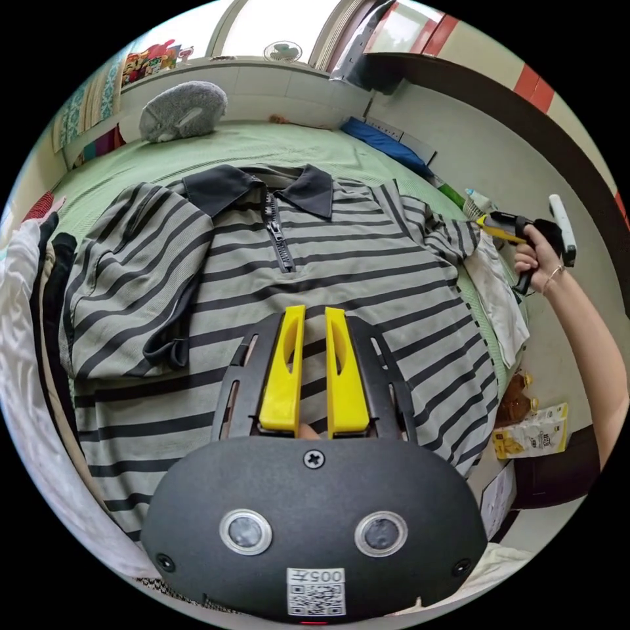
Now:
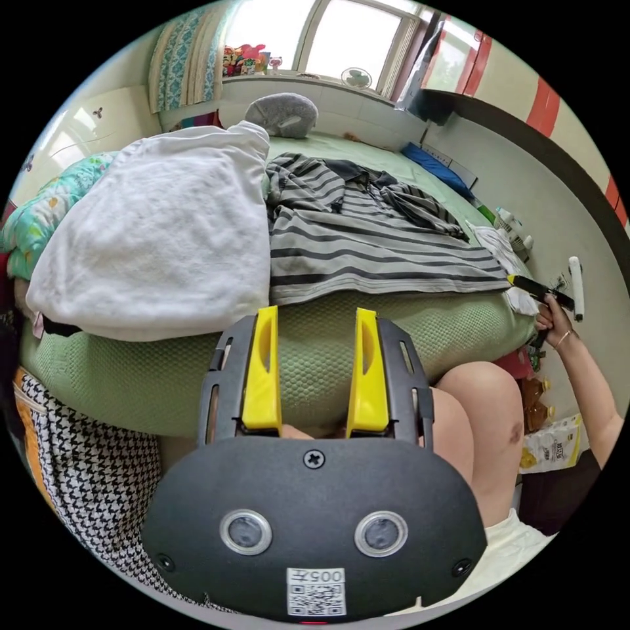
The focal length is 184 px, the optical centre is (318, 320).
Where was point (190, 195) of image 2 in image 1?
out of view
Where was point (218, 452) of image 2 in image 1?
on the gripper
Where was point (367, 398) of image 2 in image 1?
moved
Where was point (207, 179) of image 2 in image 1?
out of view
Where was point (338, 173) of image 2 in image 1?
[202, 200]
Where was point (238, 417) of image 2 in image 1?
on the gripper
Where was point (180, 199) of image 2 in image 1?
out of view
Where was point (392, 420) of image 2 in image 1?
on the gripper
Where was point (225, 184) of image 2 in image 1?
out of view
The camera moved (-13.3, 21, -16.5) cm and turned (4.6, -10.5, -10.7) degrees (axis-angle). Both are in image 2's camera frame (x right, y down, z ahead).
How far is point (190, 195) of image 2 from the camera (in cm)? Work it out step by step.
Same point in image 1: out of view, so can't triangulate
Depth: about 13.2 cm
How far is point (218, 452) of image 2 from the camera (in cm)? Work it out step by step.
Same point in image 1: it moves with the camera, so can't triangulate
Depth: about 4.4 cm
